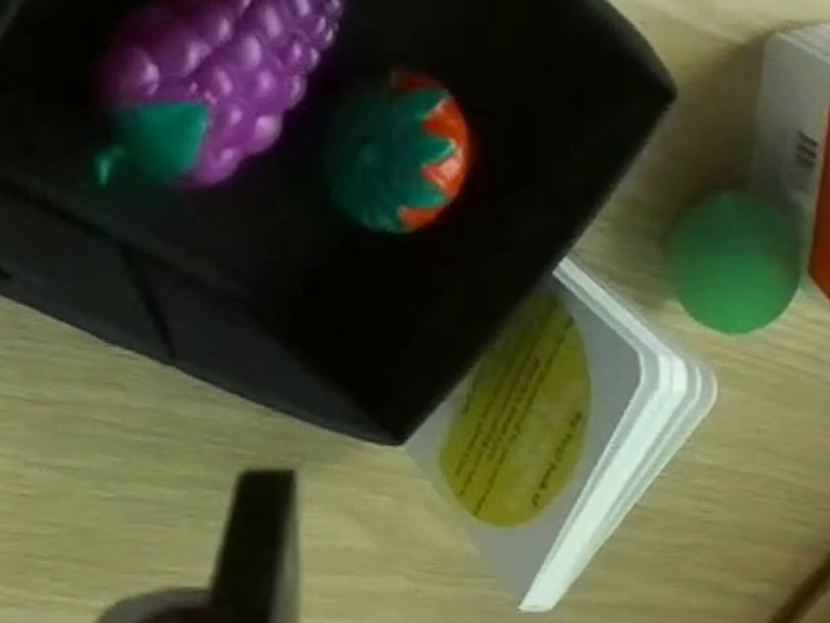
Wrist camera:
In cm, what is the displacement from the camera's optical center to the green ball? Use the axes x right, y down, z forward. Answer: 11.6, -3.6, 44.1
